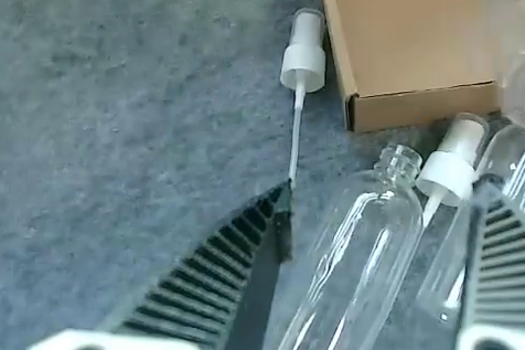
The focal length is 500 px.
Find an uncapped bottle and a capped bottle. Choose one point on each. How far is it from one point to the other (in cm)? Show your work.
Uncapped bottle: at (356, 279), depth ≈ 22.4 cm
Capped bottle: at (523, 173), depth ≈ 23.7 cm
Gap across the image ≈ 9.3 cm
Depth gap = 23.7 - 22.4 = 1.3 cm
Total distance = √(gap across the image² + depth gap²) = √(9.3² + 1.3²) = 9.4 cm
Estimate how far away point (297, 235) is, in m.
0.235
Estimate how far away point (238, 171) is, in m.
0.250
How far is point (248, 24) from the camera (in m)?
0.284
